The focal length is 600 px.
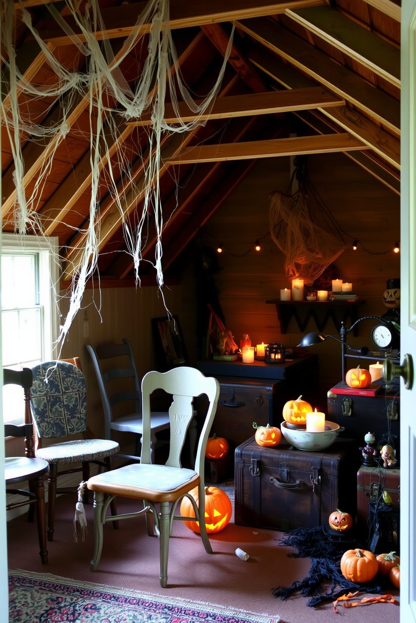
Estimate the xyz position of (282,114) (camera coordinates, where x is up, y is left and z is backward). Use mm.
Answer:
(1588, -597, -4859)

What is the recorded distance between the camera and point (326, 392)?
523cm

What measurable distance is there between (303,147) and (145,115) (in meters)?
0.98

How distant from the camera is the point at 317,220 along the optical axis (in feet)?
17.1

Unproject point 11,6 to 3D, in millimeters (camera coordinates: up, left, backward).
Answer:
(1022, 659, -2018)

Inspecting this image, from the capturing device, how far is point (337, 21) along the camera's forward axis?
2.05 metres

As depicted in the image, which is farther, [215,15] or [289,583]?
[289,583]

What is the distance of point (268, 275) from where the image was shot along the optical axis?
5.46m

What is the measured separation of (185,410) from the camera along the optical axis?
10.1ft

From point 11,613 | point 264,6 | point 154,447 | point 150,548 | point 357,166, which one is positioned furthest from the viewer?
point 357,166

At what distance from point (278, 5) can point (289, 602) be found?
238 centimetres

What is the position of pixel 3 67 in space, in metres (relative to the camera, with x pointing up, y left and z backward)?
(1.03, 0.86, -2.54)

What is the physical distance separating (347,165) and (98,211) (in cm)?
235

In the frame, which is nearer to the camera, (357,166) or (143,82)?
(143,82)

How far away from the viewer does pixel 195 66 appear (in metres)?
3.77

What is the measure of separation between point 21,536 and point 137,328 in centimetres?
205

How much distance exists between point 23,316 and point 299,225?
6.87 feet

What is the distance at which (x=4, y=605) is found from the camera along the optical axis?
4.25ft

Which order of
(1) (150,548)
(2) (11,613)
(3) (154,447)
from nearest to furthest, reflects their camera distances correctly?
(2) (11,613) < (1) (150,548) < (3) (154,447)

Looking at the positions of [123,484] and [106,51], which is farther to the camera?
[123,484]

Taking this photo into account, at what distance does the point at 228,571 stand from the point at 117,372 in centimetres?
181

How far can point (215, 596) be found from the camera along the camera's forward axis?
104 inches

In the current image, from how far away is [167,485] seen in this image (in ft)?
8.88
